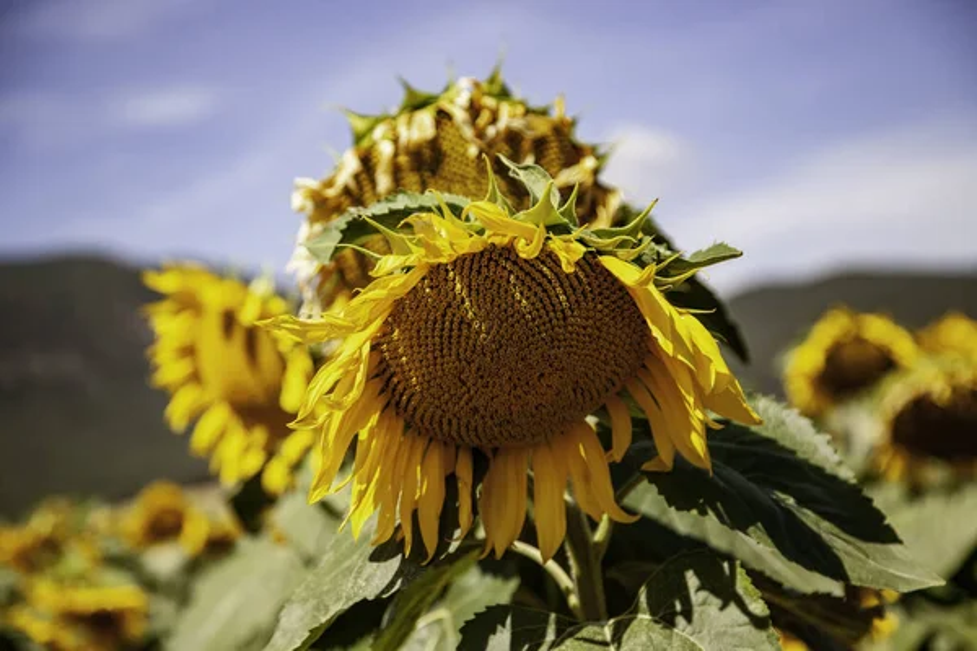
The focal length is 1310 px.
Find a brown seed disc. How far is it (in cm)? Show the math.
Position in the image: (508, 347)
Edge pixels: (378, 373), (642, 321)
Size in the image = √((642 − 378)² + (373 − 321)²) = 269 px
True size ≈ 14.1 cm
Depth = focal length × true size ÷ size in the image = 1310 × 14.1 ÷ 269 = 68.7 cm
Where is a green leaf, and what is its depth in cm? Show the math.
Position in the image: (782, 508)
Edge pixels: (632, 446), (938, 580)
Size in the image = √((938 − 632)² + (580 − 446)²) = 334 px
True size ≈ 18.6 cm
Depth = focal length × true size ÷ size in the image = 1310 × 18.6 ÷ 334 = 73.0 cm
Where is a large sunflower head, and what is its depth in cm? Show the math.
Position in the image: (507, 371)
Edge pixels: (298, 417), (709, 332)
Size in the image = √((709 − 298)² + (417 − 332)²) = 420 px
True size ≈ 22.0 cm
Depth = focal length × true size ÷ size in the image = 1310 × 22.0 ÷ 420 = 68.6 cm
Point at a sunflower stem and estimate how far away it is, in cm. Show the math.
Position in the image: (585, 567)
Edge pixels: (573, 505), (596, 620)
Size in the image = √((596 − 573)² + (620 − 505)²) = 117 px
True size ≈ 6.8 cm
Depth = focal length × true size ÷ size in the image = 1310 × 6.8 ÷ 117 = 76.1 cm
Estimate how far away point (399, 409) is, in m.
0.716
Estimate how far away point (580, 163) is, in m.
0.861
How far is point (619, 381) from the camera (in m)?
0.706
